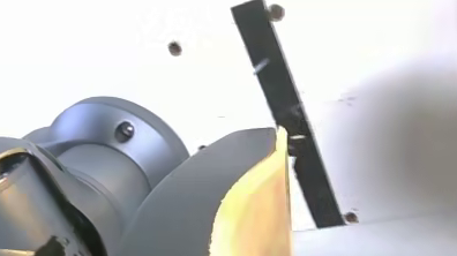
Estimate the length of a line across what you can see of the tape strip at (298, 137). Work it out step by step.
Actual span: about 14.9 cm
Opposite edges: (246, 3), (333, 225)
Span in the image = sqrt((333 - 246)^2 + (225 - 3)^2) = 238 px
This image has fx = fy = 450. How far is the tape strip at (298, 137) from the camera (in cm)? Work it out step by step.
Distance = focal length * actual span / span in the image = 450 * 14.9 / 238 = 28.2 cm
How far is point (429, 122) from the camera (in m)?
0.250
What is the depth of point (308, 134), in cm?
27.0
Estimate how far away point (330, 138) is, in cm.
26.8
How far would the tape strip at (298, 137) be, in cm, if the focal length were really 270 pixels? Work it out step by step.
Distance = focal length * actual span / span in the image = 270 * 14.9 / 238 = 16.9 cm
